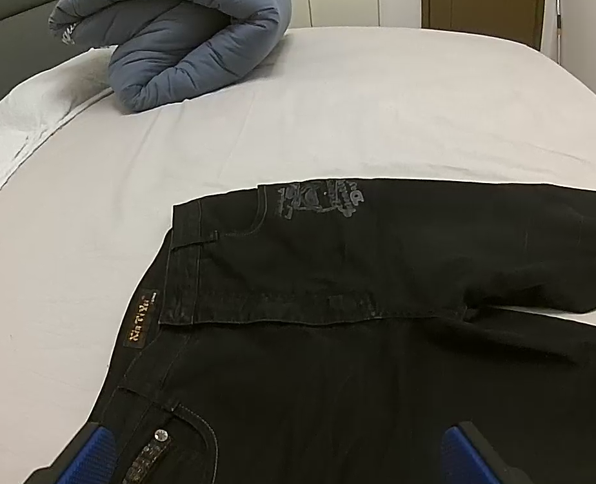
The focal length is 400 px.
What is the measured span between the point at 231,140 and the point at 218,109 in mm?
191

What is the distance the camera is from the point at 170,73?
0.914 m

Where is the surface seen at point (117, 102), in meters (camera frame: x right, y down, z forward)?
(-0.527, -0.439, 1.052)

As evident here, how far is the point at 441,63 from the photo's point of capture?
104.8cm

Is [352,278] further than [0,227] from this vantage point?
No

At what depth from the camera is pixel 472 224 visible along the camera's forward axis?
1.484ft

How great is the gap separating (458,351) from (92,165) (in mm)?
725

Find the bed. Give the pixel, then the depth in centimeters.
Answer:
[341, 108], 78.9 centimeters

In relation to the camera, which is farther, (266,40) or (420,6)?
(420,6)

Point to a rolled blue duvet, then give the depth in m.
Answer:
[186, 31], 0.897 m

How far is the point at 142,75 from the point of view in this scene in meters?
0.914

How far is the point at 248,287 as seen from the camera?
1.278ft

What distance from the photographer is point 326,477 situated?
0.242 meters

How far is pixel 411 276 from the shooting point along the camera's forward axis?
38.8cm

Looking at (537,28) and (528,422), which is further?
(537,28)

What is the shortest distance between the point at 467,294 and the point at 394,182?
0.220 metres

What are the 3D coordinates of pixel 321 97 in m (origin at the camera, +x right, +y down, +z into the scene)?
(0.054, -0.327, 0.850)

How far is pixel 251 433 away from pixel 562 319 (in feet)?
1.040

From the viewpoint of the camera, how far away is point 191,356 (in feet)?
1.080
